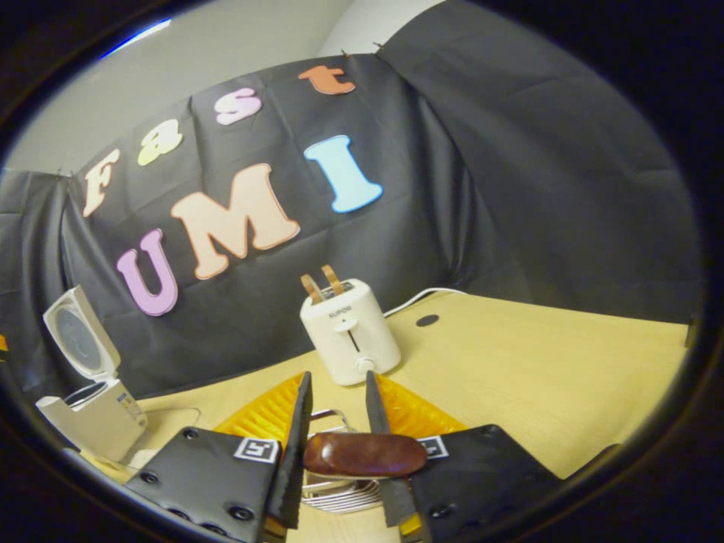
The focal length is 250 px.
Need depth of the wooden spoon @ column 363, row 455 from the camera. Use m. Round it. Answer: 0.05 meters
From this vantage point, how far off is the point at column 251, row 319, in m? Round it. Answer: 0.70 meters
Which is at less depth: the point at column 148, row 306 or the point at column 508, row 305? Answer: The point at column 508, row 305
